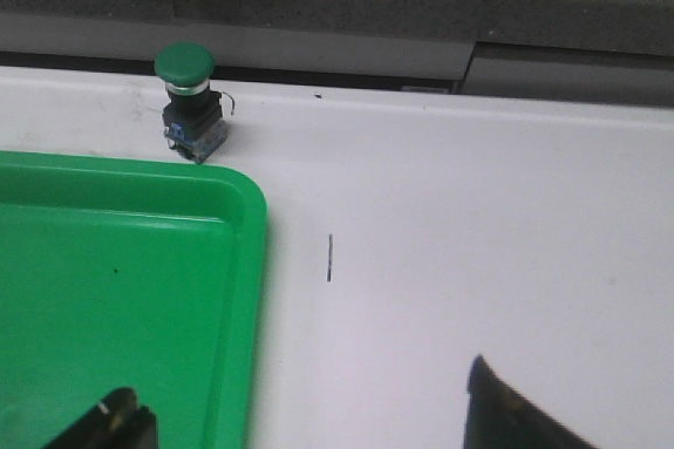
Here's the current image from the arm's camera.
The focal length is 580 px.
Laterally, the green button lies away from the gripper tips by 76 mm to the left.
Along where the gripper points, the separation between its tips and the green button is 292 mm.
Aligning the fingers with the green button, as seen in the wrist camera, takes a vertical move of 63 mm up.
